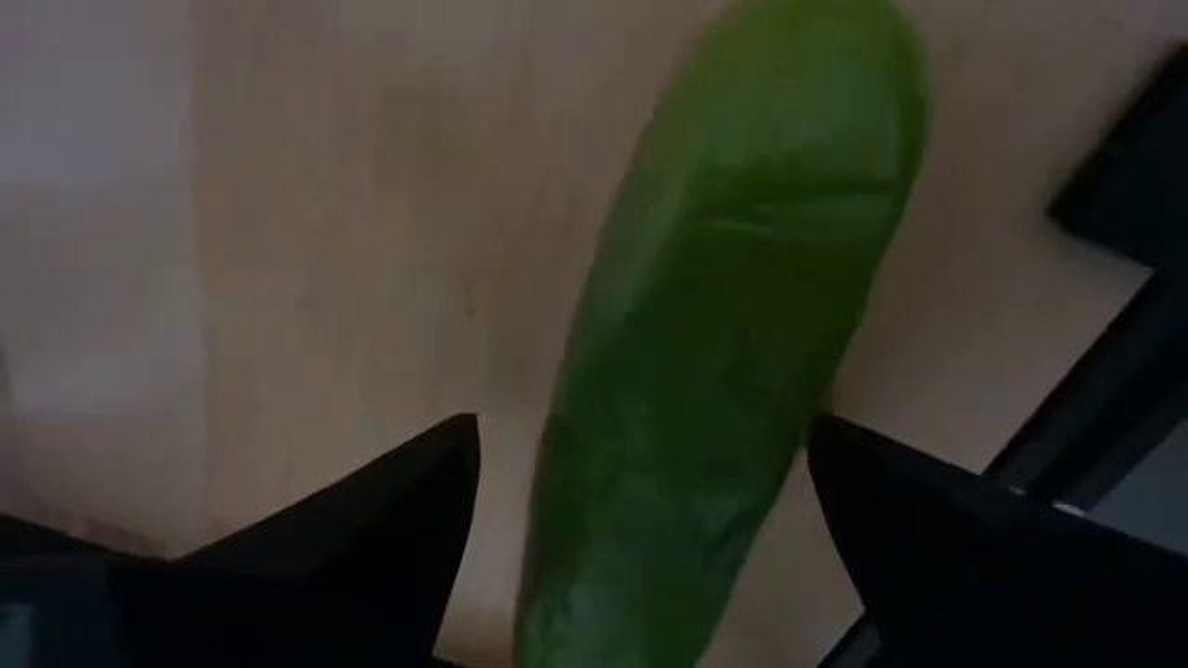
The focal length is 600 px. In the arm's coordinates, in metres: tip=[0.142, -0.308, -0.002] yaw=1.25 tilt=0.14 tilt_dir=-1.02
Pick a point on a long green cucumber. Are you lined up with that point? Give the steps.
Long green cucumber: at (734, 334)
Spot straight below the gripper: (653, 444)
Error right in the picture ≈ 0.013 m
Error up in the picture ≈ 0.022 m
Picture right, in the arm's axes = (cos(yaw), sin(yaw)) = (cos(1.25), sin(1.25)) = (0.315, 0.949)
Picture up, in the arm's axes = (-sin(yaw), cos(yaw)) = (-0.949, 0.315)
Move = error right × picture right + error up × picture up = 0.013 × (0.315, 0.949) + 0.022 × (-0.949, 0.315) = (-0.017, 0.019) m
Target = tip + move = (0.142, -0.308) + (-0.017, 0.019) = (0.125, -0.289) m
Distance to move = √((-0.017)² + 0.019²) = 0.025 m
Lined up (within 0.02 m)? 0.025 ≥ 0.02, so no
